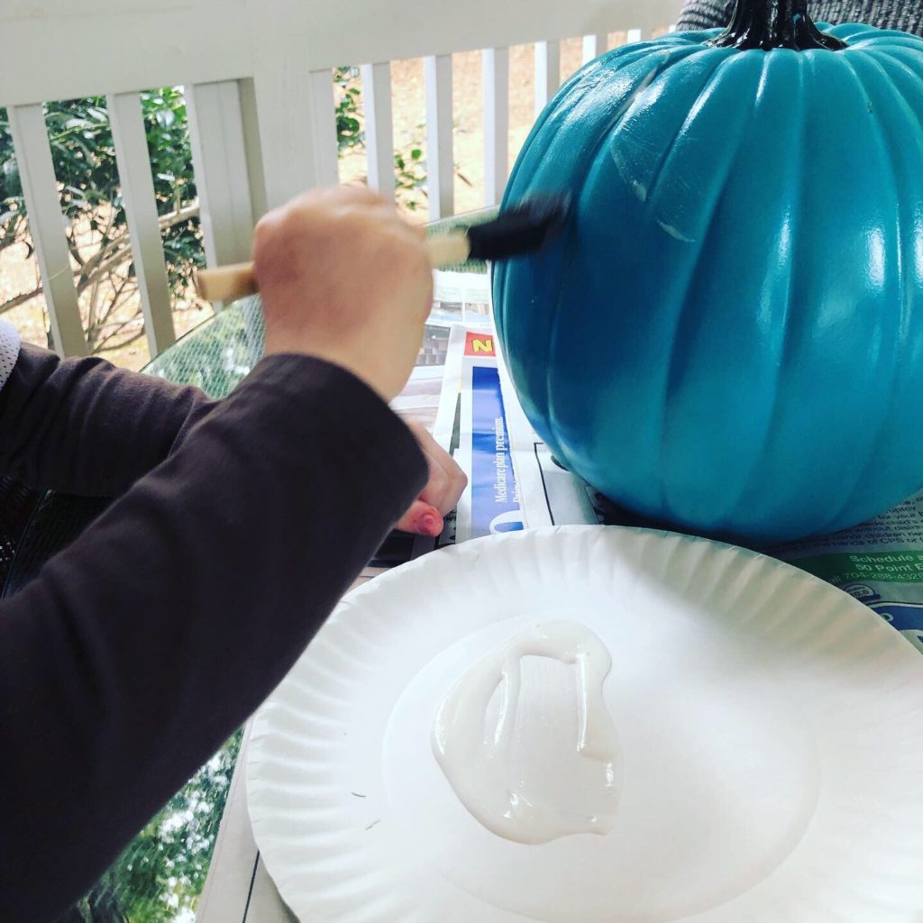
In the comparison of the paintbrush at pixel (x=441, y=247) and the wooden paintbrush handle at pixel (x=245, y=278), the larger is the paintbrush.
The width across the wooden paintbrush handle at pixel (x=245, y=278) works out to 1.1 centimetres.
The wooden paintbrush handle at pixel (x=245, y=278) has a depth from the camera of 53.9 centimetres.
